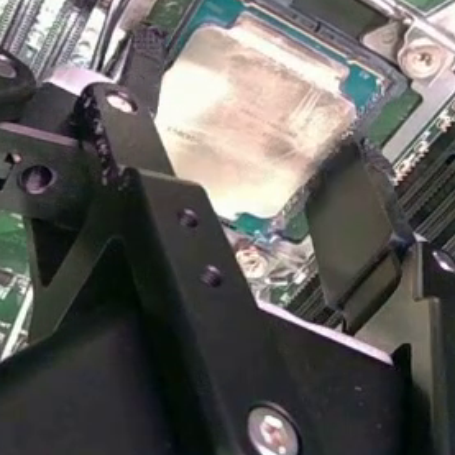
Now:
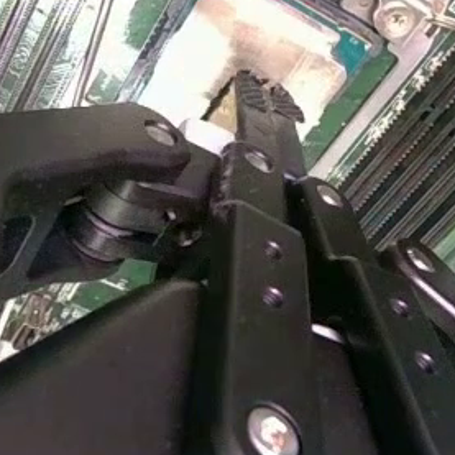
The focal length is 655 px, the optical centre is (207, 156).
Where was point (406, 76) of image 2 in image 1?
[431, 116]
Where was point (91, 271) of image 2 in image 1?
on the gripper
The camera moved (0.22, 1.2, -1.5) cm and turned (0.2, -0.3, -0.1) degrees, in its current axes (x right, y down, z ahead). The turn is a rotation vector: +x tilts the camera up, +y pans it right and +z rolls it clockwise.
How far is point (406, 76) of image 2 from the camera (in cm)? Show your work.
Same point in image 1: (431, 116)
Lens distortion: small
With the camera's turn undone = (431, 116) rotated by (-0.2, 0.3, 0.1) degrees = (435, 119)
Parallax in y = 119 − 76 = 43 px
Pixels from centre = 119 − 156 = -37 px
Depth = (focal length × move down − pixels from centre × move ahead) / parallax = (655 × 1.2 − (-37) × (-1.5)) / 43 = (786 − 55.5) / 43 = 730.5 / 43 = 17.0 cm
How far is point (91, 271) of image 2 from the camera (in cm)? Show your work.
Same point in image 1: it moves with the camera, so can't triangulate
Depth ≈ 10.6 cm
